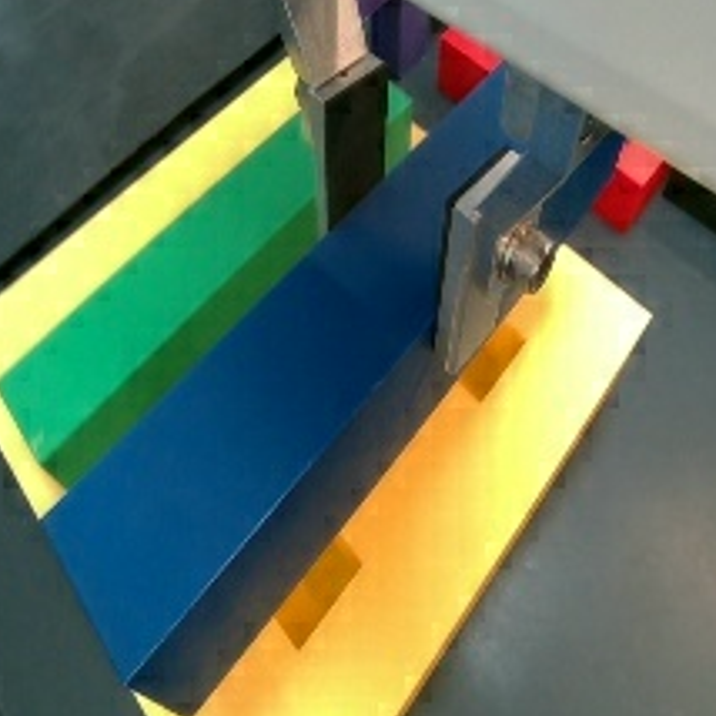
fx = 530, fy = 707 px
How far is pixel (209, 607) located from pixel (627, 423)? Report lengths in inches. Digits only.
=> 9.3
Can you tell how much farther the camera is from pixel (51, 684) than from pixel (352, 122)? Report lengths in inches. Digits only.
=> 3.6
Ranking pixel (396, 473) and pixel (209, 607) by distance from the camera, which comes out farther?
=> pixel (396, 473)
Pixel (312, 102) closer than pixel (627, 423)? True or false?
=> True
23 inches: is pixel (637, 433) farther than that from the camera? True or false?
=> False
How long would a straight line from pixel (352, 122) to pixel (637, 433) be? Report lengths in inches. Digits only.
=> 8.2
